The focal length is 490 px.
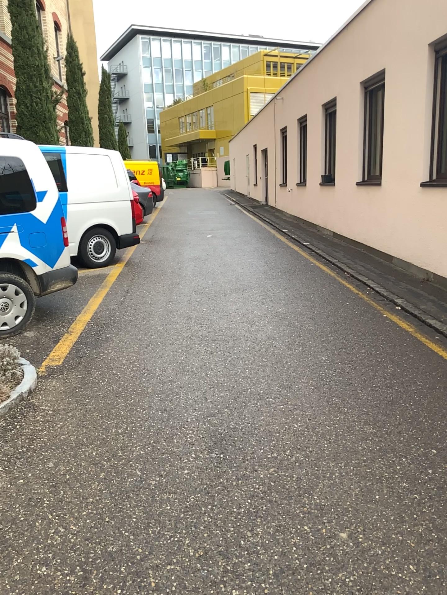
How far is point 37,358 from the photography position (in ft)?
13.4

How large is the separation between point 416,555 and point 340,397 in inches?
55.2

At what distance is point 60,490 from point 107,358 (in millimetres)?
1712

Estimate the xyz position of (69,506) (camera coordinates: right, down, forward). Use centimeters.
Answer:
(-71, 101, 231)

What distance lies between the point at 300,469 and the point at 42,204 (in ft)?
12.1

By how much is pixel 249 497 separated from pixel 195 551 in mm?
410

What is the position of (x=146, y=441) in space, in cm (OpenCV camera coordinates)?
(-44, 87, 285)

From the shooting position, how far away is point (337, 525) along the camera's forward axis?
85.4 inches

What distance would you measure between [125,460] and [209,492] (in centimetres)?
54

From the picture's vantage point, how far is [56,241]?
16.3ft

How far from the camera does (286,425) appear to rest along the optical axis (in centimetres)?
301

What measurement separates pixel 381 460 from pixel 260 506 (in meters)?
0.77

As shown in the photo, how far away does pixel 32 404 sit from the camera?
10.8ft

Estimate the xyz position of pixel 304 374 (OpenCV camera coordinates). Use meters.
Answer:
(0.63, 0.63, 3.76)

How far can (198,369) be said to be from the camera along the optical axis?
383cm

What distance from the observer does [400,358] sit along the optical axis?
4.06 m

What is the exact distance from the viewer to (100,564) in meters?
1.97

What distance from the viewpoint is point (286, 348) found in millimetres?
4285
